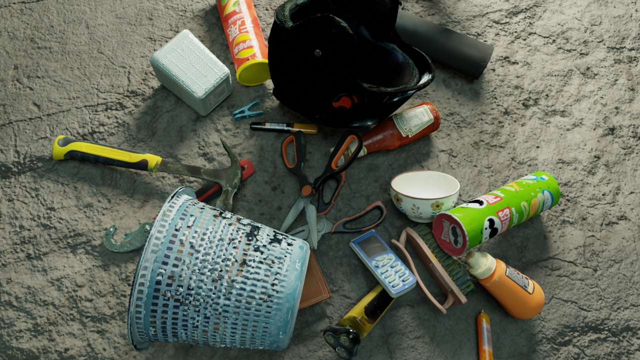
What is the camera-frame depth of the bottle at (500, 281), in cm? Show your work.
Edges: (471, 251), (534, 316)
Real size across the line of sight ≈ 14.4 cm
Apparent size = √((534 - 471)² + (316 - 251)²) = 91 px
Focal length ≈ 460 px
Depth = focal length × real size / apparent size = 460 × 14.4 / 91 = 72.8 cm
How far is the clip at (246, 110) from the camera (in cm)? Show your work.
Edges: (232, 113), (259, 103)
Real size across the line of sight ≈ 5.3 cm
Apparent size = √((259 - 232)² + (113 - 103)²) = 29 px
Depth = focal length × real size / apparent size = 460 × 5.3 / 29 = 84.1 cm
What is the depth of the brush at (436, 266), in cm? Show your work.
Edges: (401, 232), (464, 303)
Real size across the line of sight ≈ 15.4 cm
Apparent size = √((464 - 401)² + (303 - 232)²) = 95 px
Depth = focal length × real size / apparent size = 460 × 15.4 / 95 = 74.6 cm
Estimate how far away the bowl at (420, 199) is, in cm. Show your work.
Edges: (390, 196), (458, 196)
Real size across the line of sight ≈ 11.5 cm
Apparent size = 458 - 390 = 68 px
Depth = focal length × real size / apparent size = 460 × 11.5 / 68 = 77.8 cm
